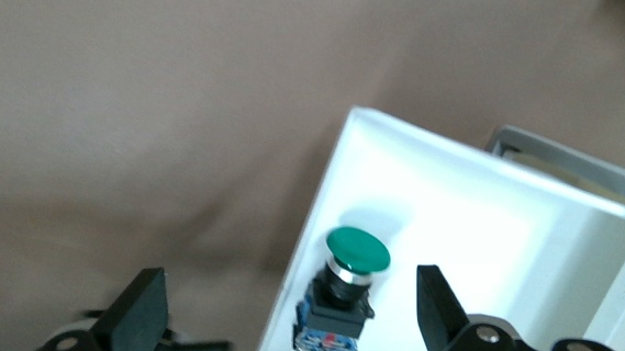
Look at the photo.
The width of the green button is 34 millimetres.
